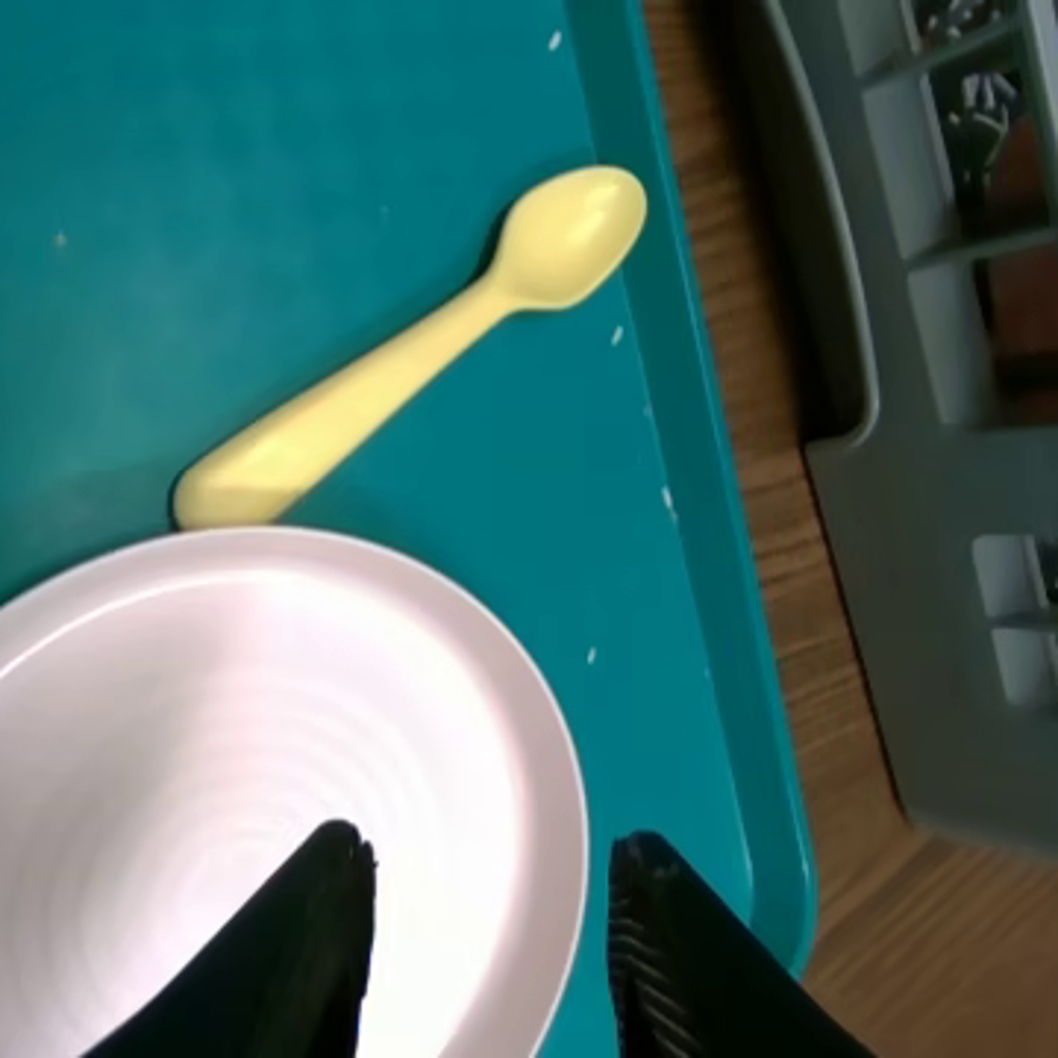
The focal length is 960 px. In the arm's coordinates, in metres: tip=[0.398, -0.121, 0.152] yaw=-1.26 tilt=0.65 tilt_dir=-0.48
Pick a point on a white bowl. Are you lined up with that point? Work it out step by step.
White bowl: pixel (245, 686)
Spot straight below the gripper: (188, 659)
Offset right in the image: about 0.014 m
Offset up in the image: about -0.008 m
Image right, in the arm's axes = (cos(yaw), sin(yaw)) = (cos(-1.26), sin(-1.26)) = (0.306, -0.952)
Image up, in the arm's axes = (-sin(yaw), cos(yaw)) = (0.952, 0.306)
Move = offset right * image right + offset up * image up = 0.014 * (0.306, -0.952) + (-0.008) * (0.952, 0.306) = (-0.003, -0.016) m
Goal = tip + move = (0.398, -0.121) + (-0.003, -0.016) = (0.395, -0.137) m
Length of the move = sqrt((-0.003)^2 + (-0.016)^2) = 0.016 m
Lined up (within 0.02 m)? 0.016 < 0.02, so yes
